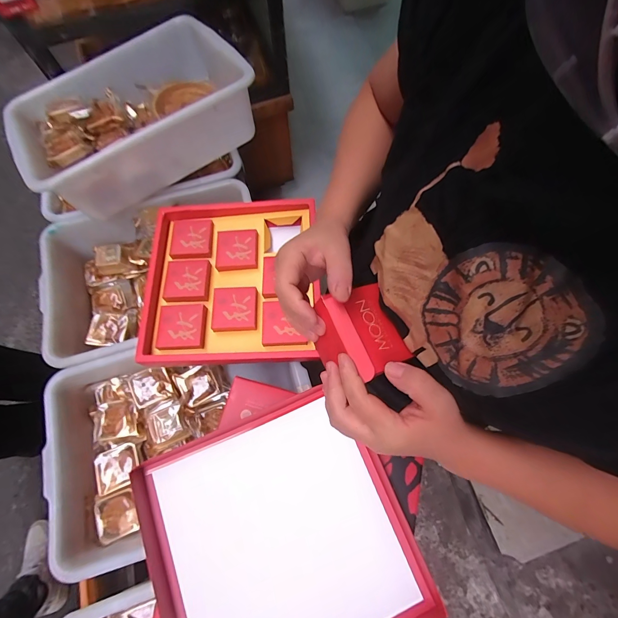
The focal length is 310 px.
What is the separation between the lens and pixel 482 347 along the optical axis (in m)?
0.227

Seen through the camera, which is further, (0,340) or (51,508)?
(0,340)

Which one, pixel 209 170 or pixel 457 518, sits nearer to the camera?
pixel 209 170

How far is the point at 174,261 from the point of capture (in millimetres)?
662

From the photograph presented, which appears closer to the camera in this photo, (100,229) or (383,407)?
(383,407)

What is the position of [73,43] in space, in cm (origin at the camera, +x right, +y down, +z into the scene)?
(-63.5, -71.4, 84.3)

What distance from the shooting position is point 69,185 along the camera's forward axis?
622 mm

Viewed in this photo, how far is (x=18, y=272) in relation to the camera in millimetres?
1575

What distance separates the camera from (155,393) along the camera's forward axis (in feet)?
2.193

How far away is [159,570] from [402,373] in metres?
0.505

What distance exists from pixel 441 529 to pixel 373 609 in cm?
71.7

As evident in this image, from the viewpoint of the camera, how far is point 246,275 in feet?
2.132

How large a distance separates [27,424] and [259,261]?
114.5cm

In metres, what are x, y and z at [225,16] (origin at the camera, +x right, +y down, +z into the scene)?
(-0.264, -0.923, 0.987)

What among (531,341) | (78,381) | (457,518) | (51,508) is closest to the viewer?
(531,341)

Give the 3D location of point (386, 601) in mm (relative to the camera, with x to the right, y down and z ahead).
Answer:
(117, 438, 453)

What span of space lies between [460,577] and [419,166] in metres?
1.281

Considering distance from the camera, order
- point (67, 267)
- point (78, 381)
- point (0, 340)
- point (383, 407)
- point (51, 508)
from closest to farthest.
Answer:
1. point (383, 407)
2. point (51, 508)
3. point (78, 381)
4. point (67, 267)
5. point (0, 340)

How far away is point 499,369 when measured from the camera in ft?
0.721

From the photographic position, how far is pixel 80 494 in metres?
0.589

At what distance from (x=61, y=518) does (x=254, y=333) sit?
0.475m

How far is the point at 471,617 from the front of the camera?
36.79 inches

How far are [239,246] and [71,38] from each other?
0.765 metres
